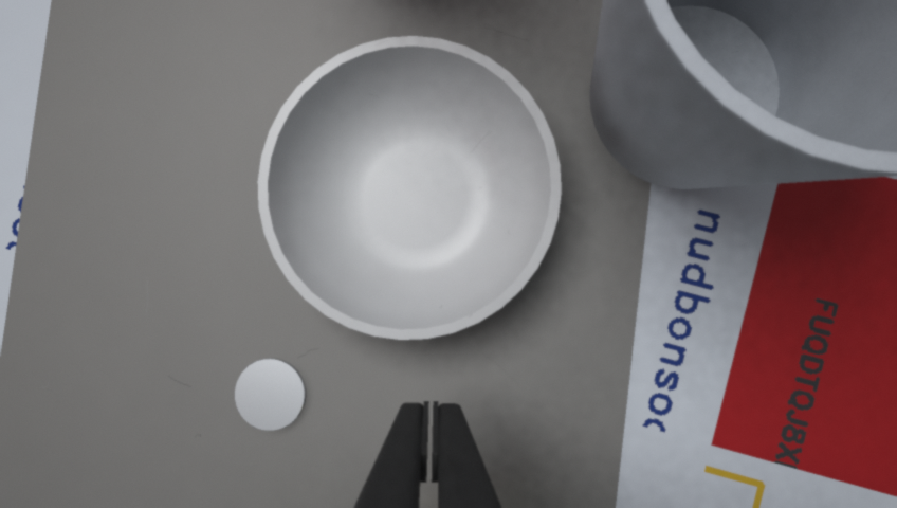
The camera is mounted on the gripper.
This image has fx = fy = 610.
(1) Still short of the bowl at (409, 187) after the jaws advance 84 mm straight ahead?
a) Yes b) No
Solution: b
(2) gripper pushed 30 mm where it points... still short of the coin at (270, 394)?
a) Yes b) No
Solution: a
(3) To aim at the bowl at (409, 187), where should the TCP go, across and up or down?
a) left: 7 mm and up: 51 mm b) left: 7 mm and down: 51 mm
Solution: a
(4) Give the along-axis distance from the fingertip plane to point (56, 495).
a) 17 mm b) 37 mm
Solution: b
